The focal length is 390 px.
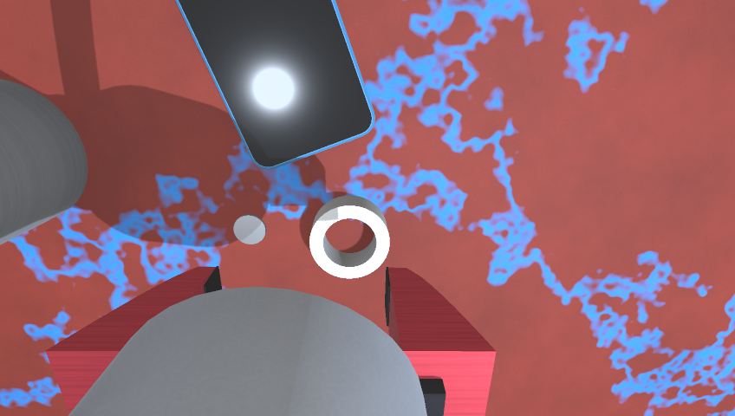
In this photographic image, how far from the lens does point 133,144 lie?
22.5 cm

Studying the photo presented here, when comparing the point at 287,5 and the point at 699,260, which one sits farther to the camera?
the point at 699,260

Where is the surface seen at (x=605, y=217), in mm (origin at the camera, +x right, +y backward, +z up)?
(155, -252, -6)

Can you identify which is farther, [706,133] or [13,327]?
[13,327]

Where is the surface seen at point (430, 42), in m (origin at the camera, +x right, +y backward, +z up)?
(0.034, -0.212, 0.091)

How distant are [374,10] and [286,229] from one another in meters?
0.137

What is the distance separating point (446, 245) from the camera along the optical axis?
0.837ft

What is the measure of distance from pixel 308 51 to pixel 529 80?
125 mm

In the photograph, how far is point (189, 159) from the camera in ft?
0.751

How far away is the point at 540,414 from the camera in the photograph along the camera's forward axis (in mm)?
310

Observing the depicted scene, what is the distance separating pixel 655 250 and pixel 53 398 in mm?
442

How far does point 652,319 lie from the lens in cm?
28.2

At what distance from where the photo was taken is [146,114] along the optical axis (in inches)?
8.64

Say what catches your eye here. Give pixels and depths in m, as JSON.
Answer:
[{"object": "coin", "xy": [250, 229], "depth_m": 0.243}, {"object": "phone", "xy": [282, 74], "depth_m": 0.207}]

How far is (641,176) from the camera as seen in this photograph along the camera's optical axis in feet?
0.799

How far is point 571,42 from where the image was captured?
0.706ft

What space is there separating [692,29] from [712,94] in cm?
4.1

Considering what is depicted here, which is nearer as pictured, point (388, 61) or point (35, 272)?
point (388, 61)
